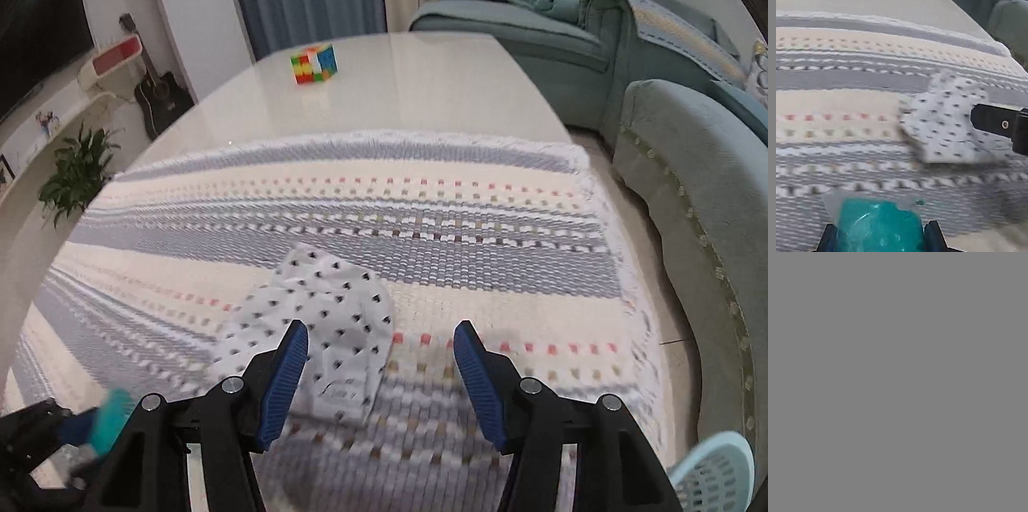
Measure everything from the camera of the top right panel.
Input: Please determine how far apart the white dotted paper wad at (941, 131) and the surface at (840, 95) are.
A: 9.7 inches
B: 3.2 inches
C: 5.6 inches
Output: B
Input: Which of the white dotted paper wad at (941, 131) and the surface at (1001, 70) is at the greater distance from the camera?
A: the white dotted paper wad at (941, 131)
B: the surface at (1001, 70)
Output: B
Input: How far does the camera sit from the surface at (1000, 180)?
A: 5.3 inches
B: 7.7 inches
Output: B
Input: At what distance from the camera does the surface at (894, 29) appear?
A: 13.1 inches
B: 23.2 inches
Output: A
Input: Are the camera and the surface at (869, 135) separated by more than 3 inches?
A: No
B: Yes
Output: B
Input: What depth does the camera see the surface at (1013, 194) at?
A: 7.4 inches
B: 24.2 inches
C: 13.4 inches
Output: A
